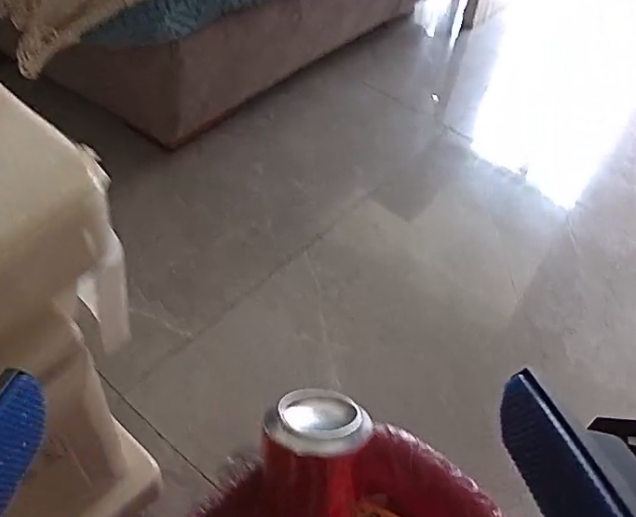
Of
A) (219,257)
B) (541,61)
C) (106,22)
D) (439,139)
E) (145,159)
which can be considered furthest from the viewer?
(541,61)

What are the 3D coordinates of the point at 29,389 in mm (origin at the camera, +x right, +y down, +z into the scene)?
(-56, 26, 100)

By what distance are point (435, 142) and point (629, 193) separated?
428 mm

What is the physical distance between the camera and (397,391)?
687 millimetres

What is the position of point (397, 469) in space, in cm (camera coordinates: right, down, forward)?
(5.8, 15.1, 39.1)

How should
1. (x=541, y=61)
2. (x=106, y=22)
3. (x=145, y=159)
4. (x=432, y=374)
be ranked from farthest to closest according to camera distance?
(x=541, y=61) → (x=145, y=159) → (x=432, y=374) → (x=106, y=22)

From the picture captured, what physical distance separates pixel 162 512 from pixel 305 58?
83.4 centimetres

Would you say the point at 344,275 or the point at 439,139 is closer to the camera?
the point at 344,275

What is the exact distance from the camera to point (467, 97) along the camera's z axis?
119.4 cm

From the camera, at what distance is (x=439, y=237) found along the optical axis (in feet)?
2.886

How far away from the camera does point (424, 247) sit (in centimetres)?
86.1

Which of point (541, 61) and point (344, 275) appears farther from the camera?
point (541, 61)

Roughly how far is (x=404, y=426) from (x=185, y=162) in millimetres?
540

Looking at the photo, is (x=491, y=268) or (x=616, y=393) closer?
(x=616, y=393)

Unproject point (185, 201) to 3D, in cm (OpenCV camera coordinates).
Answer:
(-20.0, -8.6, 85.2)

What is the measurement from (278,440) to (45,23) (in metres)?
0.550

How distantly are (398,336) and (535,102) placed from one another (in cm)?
78.7

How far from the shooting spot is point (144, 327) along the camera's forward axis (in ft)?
2.280

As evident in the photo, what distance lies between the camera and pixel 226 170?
2.997ft

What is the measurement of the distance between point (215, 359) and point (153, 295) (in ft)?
0.411

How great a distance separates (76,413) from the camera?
337mm

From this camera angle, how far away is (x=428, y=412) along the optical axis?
67.3cm

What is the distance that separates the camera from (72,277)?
23.3cm
